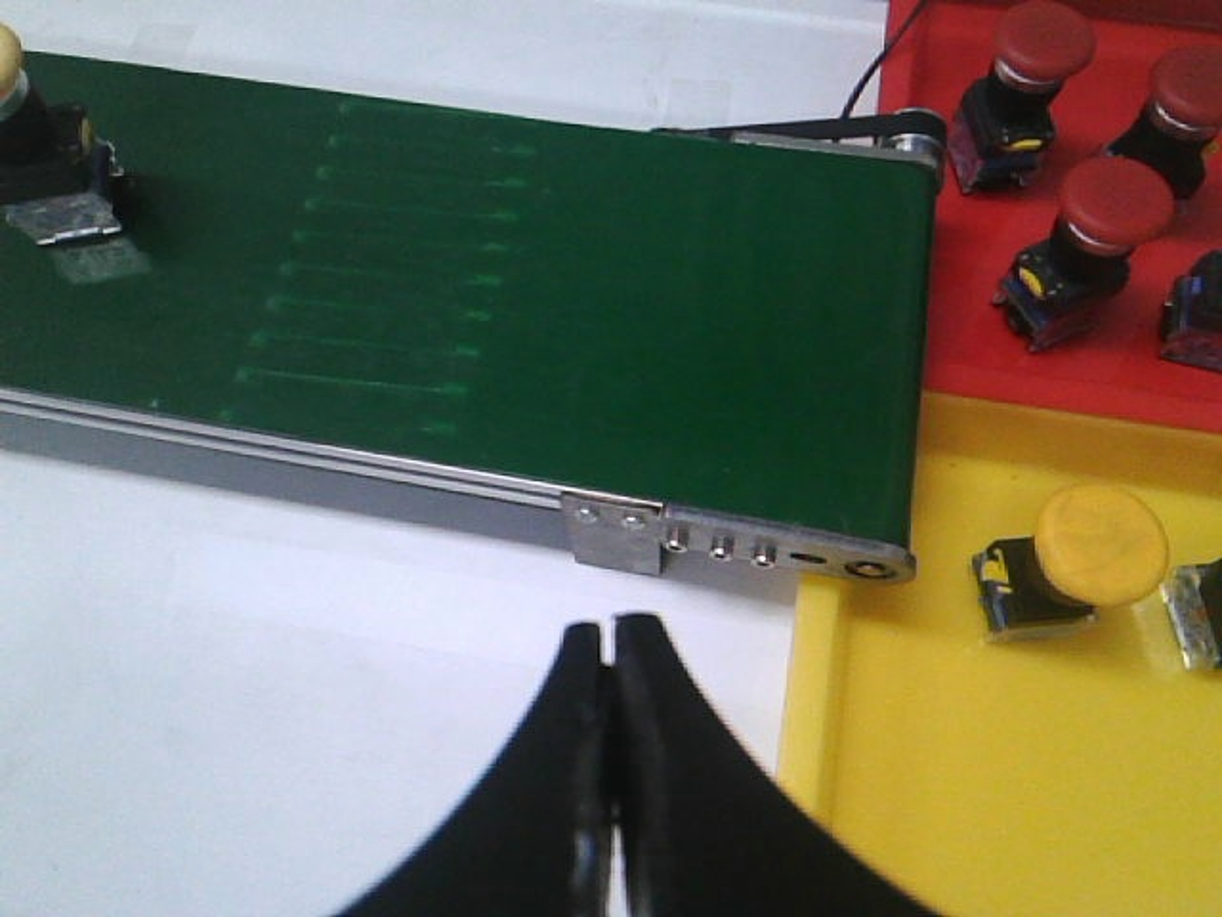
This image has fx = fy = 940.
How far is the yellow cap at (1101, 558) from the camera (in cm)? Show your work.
Actual span ≈ 3.6 cm
Edges: (1101, 486), (1101, 604)
Span in pixels = 604 - 486 = 118 px
Distance from the camera = focal length * actual span / span in pixels = 940 * 3.6 / 118 = 28.7 cm
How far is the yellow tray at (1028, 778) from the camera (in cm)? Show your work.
Actual span ≈ 14.4 cm
Edges: (793, 656), (1179, 656)
Span in pixels = 1179 - 793 = 386 px
Distance from the camera = focal length * actual span / span in pixels = 940 * 14.4 / 386 = 35.1 cm
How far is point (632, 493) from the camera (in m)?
0.30
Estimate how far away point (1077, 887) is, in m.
0.31
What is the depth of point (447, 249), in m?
0.34
